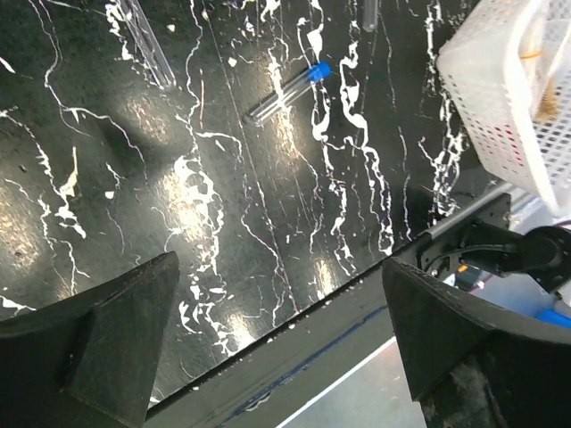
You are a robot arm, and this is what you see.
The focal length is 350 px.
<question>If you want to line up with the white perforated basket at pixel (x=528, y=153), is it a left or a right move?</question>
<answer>right</answer>
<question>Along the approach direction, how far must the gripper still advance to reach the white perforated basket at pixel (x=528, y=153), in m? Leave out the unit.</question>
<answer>0.183</answer>
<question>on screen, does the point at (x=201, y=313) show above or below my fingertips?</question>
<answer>below</answer>
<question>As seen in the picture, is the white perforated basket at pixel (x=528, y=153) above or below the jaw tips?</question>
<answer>above</answer>
